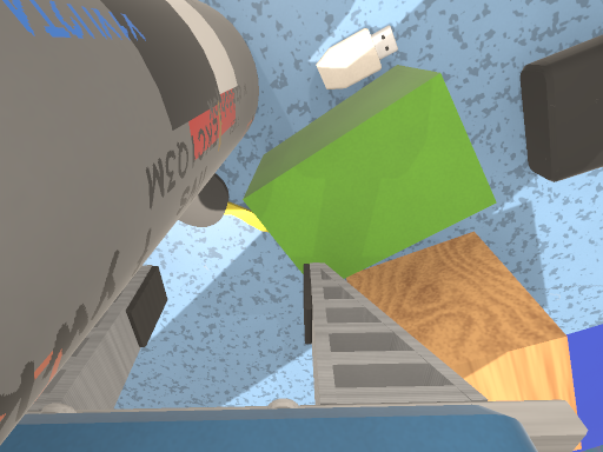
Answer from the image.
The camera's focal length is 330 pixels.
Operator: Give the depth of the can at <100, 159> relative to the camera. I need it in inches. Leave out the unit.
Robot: 1.2
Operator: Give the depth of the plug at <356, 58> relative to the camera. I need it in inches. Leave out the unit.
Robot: 4.4
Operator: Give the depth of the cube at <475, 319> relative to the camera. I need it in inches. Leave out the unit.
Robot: 4.3
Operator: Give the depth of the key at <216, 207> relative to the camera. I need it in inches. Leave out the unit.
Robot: 5.6
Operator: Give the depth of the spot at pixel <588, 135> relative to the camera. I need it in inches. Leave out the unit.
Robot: 4.3
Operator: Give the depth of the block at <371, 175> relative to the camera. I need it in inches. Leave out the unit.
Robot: 3.5
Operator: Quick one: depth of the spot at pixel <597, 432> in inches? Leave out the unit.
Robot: 8.4
